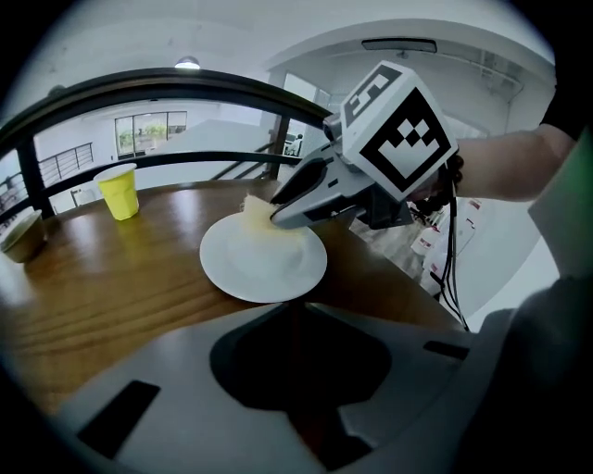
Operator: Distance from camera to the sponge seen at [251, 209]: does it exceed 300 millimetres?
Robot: no
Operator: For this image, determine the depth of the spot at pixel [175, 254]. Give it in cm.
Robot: roughly 13.9 centimetres
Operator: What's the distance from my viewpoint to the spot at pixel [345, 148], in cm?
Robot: roughly 7.8 centimetres
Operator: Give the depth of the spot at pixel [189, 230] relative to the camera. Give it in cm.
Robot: roughly 17.6 centimetres
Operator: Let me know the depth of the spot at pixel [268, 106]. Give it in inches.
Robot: roughly 14.0 inches
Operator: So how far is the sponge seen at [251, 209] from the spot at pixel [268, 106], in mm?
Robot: roughly 427 millimetres
